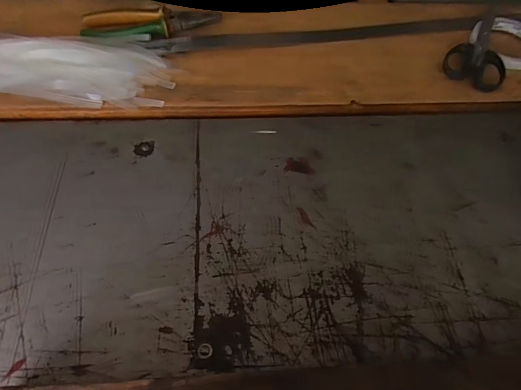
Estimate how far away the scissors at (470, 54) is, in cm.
47.5
